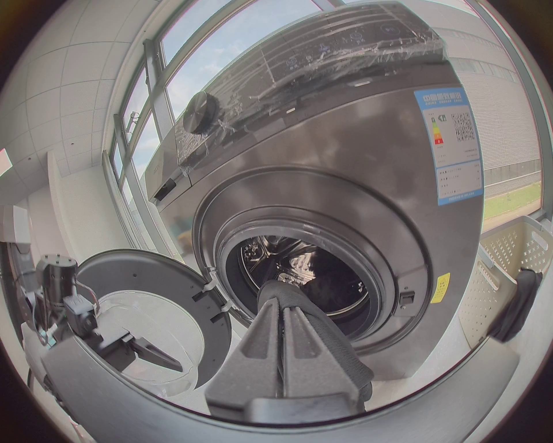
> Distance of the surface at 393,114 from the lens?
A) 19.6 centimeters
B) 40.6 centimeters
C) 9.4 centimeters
C)
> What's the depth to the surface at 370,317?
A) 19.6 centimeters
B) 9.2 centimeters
A)
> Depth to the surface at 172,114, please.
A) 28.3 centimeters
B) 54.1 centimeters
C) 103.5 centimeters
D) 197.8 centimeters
C)
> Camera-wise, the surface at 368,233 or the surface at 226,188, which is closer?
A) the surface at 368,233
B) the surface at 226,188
A)
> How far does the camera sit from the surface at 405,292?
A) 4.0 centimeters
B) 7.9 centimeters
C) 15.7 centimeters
C)
